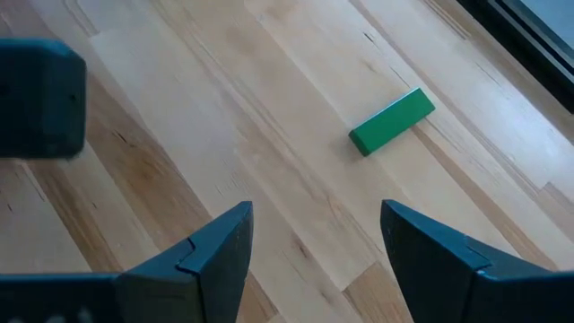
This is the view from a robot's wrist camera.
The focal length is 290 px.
**Question:** Set the gripper width for the green block seen at (393, 120): how wide is it? (in meters)
**Answer:** 0.024

**Question:** How long do you think the green block seen at (393, 120) is? (in meters)
**Answer:** 0.077

**Question:** From where this photo was taken, how far away is the green block seen at (393, 120)? (in meters)
**Answer:** 0.243

